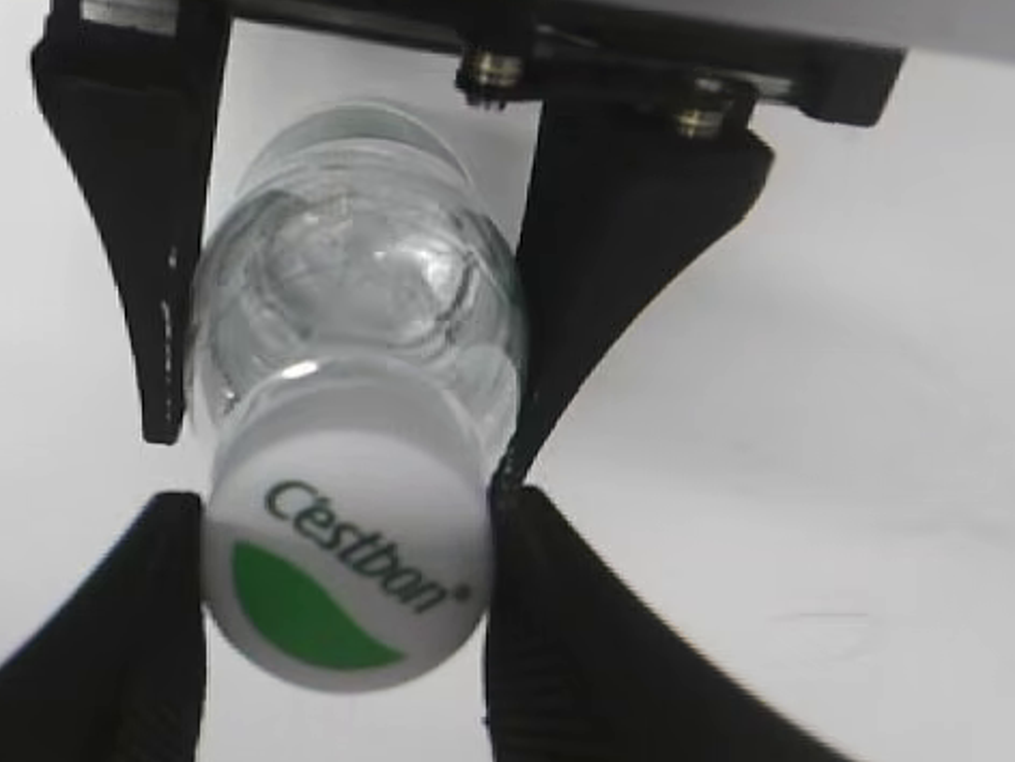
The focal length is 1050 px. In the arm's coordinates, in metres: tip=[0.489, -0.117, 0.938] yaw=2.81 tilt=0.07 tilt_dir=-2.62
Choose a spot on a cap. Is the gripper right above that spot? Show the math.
Cap: at (347, 580)
Where the gripper would land: (347, 571)
Gap right in the picture: about -0.001 m
Gap up in the picture: about 0.009 m
Picture right, in the arm's axes = (cos(yaw), sin(yaw)) = (cos(2.81), sin(2.81)) = (-0.946, 0.326)
Picture up, in the arm's axes = (-sin(yaw), cos(yaw)) = (-0.326, -0.946)
Move = gap right * picture right + gap up * picture up = -0.001 * (-0.946, 0.326) + 0.009 * (-0.326, -0.946) = (-0.002, -0.009) m
Target = tip + move = (0.489, -0.117) + (-0.002, -0.009) = (0.487, -0.126) m
Length of the move = sqrt((-0.002)^2 + (-0.009)^2) = 0.009 m
Lined up (within 0.02 m)? 0.009 < 0.02, so yes
